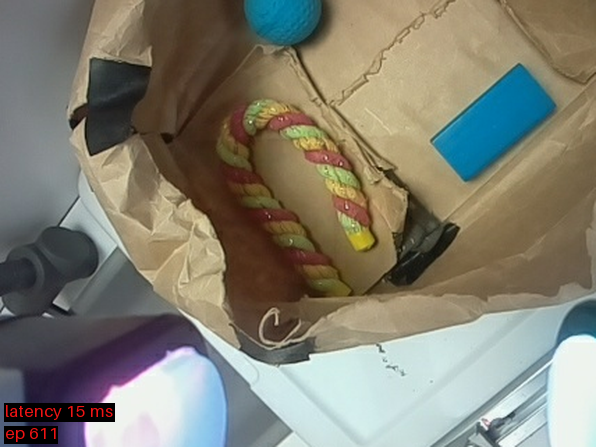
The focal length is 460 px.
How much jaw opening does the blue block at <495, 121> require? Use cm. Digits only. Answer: 3.1
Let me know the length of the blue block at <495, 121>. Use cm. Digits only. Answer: 6.3
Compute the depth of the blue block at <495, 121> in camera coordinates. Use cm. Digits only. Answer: 24.3
